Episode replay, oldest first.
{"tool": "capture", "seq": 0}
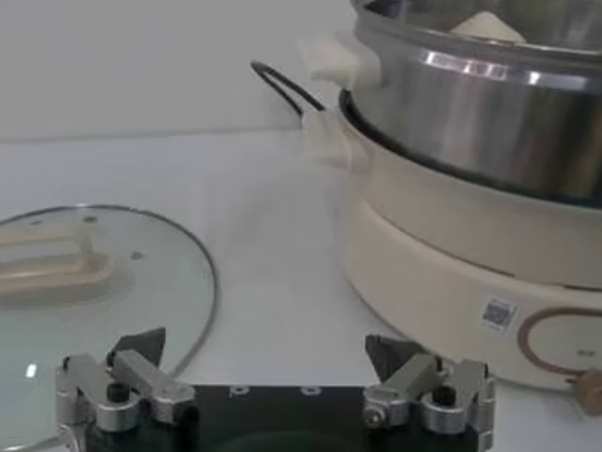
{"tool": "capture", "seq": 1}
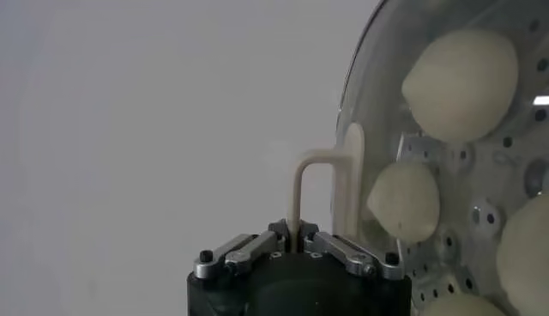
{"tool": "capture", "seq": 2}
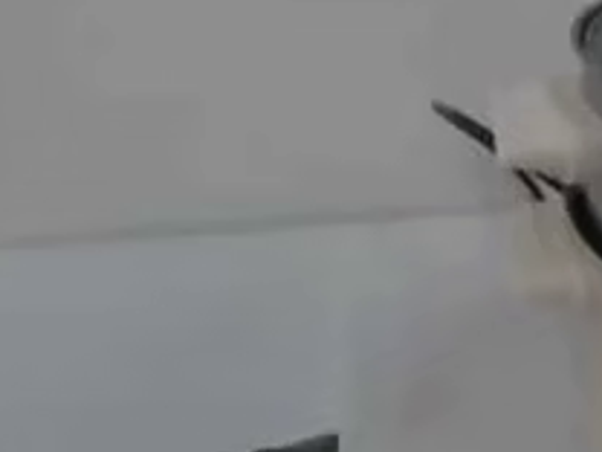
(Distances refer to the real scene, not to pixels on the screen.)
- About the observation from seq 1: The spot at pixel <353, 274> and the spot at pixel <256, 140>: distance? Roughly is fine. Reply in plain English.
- Roughly 346 millimeters in a straight line.
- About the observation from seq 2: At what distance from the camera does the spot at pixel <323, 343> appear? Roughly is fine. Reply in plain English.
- Depth: 606 millimeters.
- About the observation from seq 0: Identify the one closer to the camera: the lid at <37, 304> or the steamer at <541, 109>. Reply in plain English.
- That's the steamer.
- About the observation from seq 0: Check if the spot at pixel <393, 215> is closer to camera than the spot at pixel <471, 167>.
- no
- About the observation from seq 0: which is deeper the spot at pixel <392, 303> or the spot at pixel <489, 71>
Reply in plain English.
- That would be the spot at pixel <392, 303>.
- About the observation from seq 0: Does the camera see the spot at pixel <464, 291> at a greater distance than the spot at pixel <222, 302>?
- no
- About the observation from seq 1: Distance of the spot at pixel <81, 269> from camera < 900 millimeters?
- yes
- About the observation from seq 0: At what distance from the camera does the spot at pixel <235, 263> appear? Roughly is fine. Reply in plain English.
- Estimated at 455 millimeters.
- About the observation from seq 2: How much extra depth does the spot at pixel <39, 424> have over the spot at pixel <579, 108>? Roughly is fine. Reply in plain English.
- 188 millimeters, approximately.
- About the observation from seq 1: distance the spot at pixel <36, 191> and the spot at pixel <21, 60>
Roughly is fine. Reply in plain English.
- Approximately 202 millimeters.
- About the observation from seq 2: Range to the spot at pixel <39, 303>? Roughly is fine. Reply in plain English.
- Roughly 691 millimeters.
